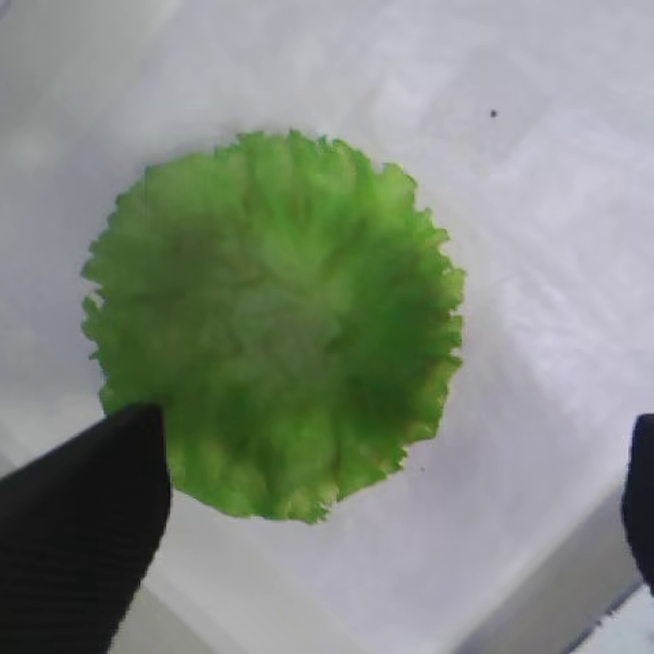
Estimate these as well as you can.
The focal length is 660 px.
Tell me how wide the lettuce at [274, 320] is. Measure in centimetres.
Around 11.7 centimetres.
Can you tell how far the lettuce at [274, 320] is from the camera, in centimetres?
Around 20.0 centimetres.
